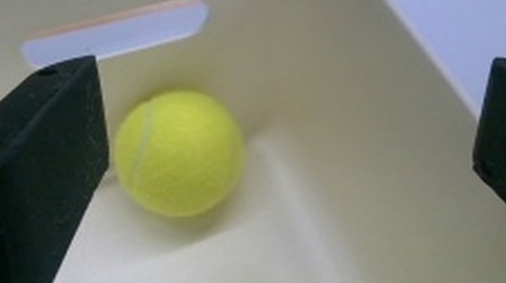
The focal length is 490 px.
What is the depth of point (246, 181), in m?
0.286
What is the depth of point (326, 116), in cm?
24.1
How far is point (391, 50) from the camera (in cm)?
17.8
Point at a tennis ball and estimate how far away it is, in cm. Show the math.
Position in the image: (179, 145)
Opposite edges: (178, 92), (178, 215)
Apparent size = 215 − 92 = 123 px
True size ≈ 6.1 cm
Distance = focal length × true size ÷ apparent size = 490 × 6.1 ÷ 123 = 24.3 cm
